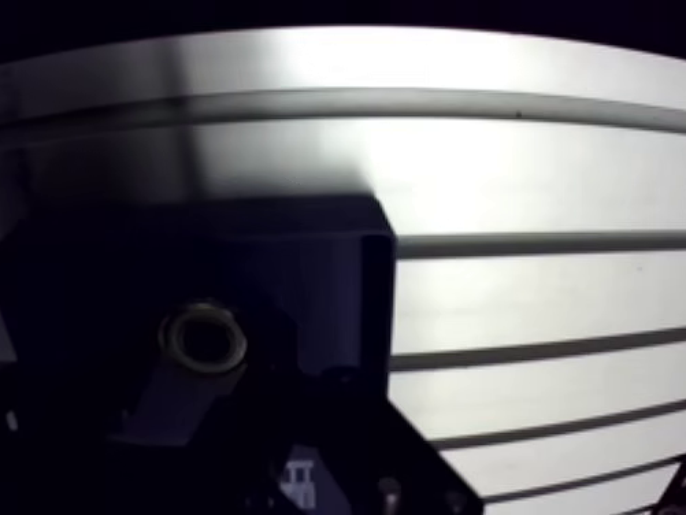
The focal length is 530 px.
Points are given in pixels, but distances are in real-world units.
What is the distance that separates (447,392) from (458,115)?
4.43 inches

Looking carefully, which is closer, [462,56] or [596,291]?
[462,56]

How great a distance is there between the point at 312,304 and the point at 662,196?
0.144m

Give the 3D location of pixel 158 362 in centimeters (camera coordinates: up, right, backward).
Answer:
(-3.7, -6.5, -17.6)

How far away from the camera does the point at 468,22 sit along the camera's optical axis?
0.495ft

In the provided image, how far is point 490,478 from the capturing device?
243mm

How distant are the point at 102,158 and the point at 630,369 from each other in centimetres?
24.0

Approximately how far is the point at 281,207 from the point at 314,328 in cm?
4.7

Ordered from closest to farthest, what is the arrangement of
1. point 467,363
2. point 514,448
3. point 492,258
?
point 492,258
point 467,363
point 514,448

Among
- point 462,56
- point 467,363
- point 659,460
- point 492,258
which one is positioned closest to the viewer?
point 462,56

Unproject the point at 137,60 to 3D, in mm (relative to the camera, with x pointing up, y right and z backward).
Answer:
(61, -61, -143)

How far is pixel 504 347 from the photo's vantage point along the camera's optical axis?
8.03 inches

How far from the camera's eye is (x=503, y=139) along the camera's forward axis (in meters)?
0.166

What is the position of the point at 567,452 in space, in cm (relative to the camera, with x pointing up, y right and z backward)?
(-9.9, 11.8, -24.1)

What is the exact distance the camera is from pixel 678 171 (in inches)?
6.93

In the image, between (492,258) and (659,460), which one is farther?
(659,460)

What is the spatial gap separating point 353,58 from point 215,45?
1.64 inches

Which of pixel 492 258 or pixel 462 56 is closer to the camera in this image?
pixel 462 56

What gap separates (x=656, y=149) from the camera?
0.562 ft

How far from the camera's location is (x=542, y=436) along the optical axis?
0.235m

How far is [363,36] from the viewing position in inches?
5.81

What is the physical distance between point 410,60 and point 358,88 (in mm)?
18

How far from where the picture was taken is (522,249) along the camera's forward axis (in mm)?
188
